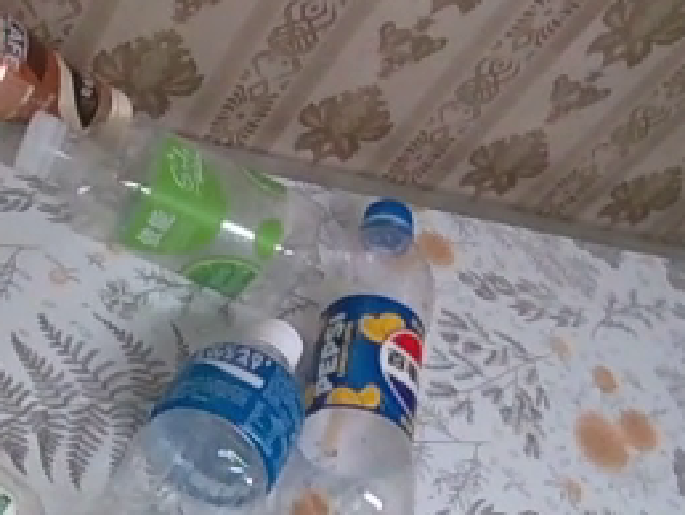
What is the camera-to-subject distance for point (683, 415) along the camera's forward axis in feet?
2.412

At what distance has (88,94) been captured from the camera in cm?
57.1

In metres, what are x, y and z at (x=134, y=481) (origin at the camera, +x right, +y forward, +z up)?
(-0.091, 0.444, -0.098)

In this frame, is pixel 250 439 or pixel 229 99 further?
pixel 229 99

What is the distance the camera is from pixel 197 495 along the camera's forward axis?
0.431 meters

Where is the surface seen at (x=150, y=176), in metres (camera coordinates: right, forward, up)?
(-0.096, 0.509, 0.040)

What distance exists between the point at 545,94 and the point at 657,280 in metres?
0.199

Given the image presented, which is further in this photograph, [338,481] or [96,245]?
[96,245]

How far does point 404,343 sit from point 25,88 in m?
0.235

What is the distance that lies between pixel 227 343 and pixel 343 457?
0.074m

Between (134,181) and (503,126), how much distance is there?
0.306m

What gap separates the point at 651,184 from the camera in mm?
826

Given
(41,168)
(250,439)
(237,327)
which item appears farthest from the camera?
(237,327)

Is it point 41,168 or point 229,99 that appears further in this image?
point 229,99

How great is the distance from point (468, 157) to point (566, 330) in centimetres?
13.7

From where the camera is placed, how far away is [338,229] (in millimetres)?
648

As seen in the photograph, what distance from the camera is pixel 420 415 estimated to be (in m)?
0.596

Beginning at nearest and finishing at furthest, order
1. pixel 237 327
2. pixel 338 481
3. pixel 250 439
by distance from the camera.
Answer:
pixel 250 439
pixel 338 481
pixel 237 327

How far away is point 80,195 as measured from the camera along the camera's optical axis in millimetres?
523

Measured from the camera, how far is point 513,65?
2.224ft

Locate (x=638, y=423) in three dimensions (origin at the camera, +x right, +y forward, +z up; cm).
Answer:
(19.1, 70.1, -10.9)

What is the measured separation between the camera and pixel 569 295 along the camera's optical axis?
0.746 meters

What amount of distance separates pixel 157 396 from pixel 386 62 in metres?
0.264
